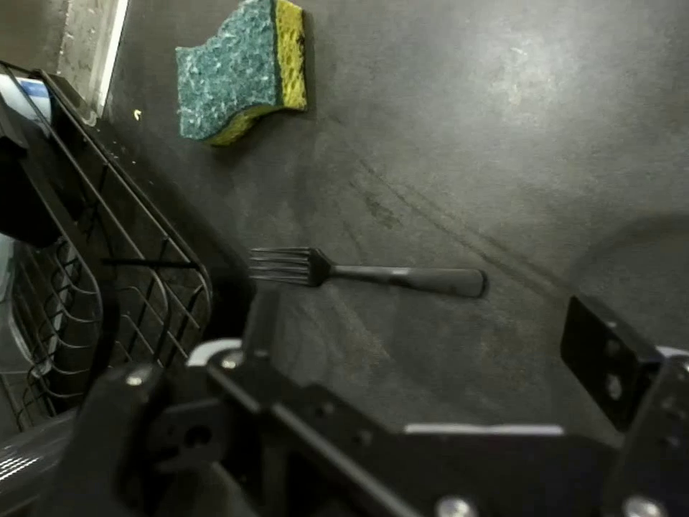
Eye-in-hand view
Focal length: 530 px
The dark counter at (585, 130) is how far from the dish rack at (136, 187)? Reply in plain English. approx 308mm
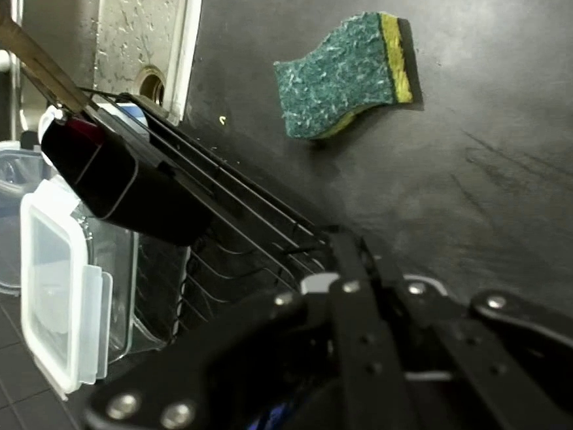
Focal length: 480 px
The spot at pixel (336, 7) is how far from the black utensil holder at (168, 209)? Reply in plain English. approx 215mm
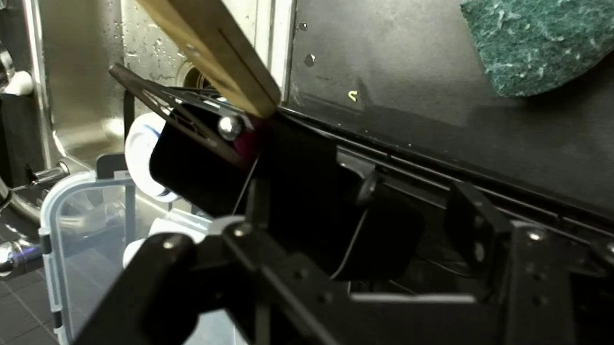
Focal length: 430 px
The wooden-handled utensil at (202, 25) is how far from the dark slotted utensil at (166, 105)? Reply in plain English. approx 153mm
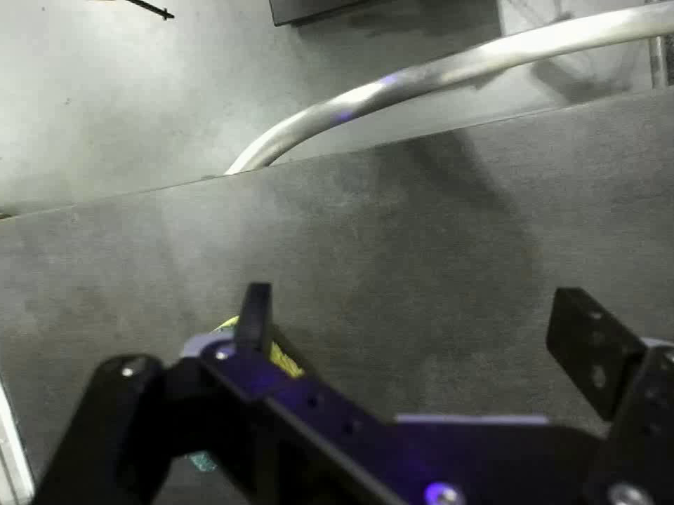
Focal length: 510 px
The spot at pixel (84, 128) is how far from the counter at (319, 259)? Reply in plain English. approx 965mm
